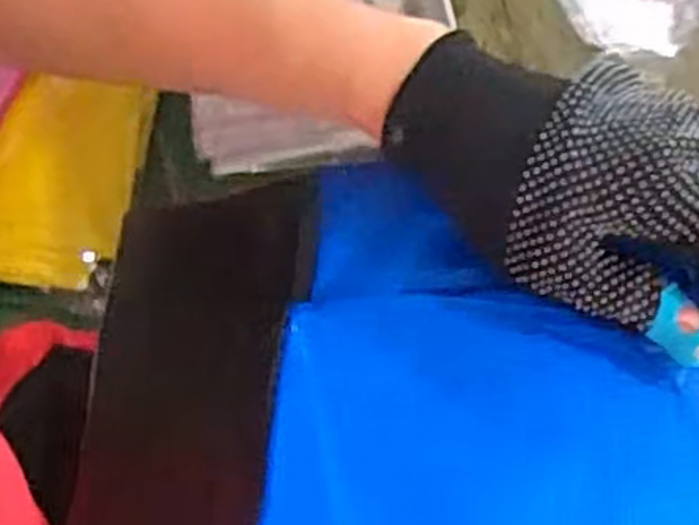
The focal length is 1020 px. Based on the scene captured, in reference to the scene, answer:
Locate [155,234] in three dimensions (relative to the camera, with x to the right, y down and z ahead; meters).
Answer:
(-0.079, -0.011, 0.425)

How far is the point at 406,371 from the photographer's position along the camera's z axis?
34.7 cm

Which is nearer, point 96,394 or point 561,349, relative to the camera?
point 561,349

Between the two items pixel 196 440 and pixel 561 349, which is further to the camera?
pixel 196 440

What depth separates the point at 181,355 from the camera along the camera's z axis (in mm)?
411

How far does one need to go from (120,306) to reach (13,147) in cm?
56.0

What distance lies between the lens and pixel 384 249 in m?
0.364

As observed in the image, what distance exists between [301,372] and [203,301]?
7.6 centimetres

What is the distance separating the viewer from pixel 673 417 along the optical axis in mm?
322

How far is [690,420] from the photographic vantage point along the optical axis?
32.0cm

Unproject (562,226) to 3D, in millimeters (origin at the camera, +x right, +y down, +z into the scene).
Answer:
(67, -11, 315)

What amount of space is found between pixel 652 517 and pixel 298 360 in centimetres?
13.1

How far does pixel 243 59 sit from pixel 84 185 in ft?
1.946

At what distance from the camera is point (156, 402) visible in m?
0.406

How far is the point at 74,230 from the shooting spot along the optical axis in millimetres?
920

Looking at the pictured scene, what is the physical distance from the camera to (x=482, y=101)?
0.351m

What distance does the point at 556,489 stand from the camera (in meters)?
0.323

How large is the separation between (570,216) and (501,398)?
6.6cm

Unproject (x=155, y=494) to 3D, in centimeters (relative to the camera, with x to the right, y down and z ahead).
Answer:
(-7.4, 8.9, 38.9)

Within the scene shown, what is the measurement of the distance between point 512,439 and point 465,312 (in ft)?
0.154
